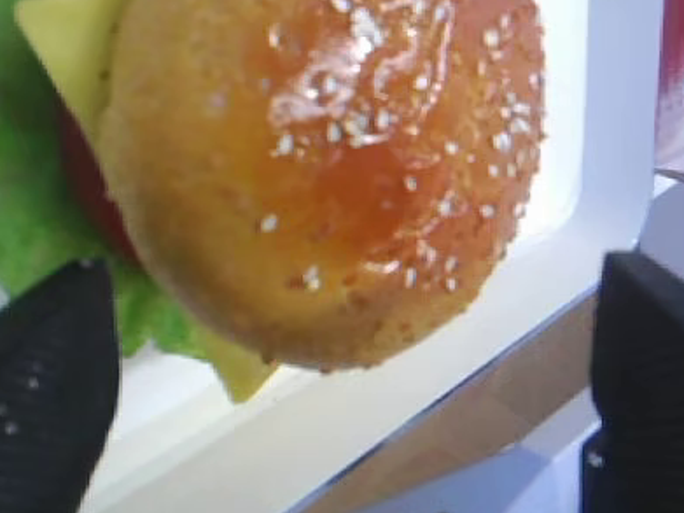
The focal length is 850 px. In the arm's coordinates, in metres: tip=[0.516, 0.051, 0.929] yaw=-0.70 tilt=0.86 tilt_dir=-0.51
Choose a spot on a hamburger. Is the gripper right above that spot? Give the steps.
Hamburger: pixel (329, 70)
Spot straight below the gripper: (316, 333)
Error right in the picture ≈ 0.003 m
Error up in the picture ≈ 0.038 m
Picture right, in the arm's axes = (cos(yaw), sin(yaw)) = (cos(-0.70), sin(-0.70)) = (0.765, -0.644)
Picture up, in the arm's axes = (-sin(yaw), cos(yaw)) = (0.644, 0.765)
Move = error right × picture right + error up × picture up = 0.003 × (0.765, -0.644) + 0.038 × (0.644, 0.765) = (0.027, 0.027) m
Goal = tip + move = (0.516, 0.051) + (0.027, 0.027) = (0.543, 0.078) m
Length of the move = √(0.027² + 0.027²) = 0.038 m
Lined up (within 0.02 m)? 0.038 ≥ 0.02, so no
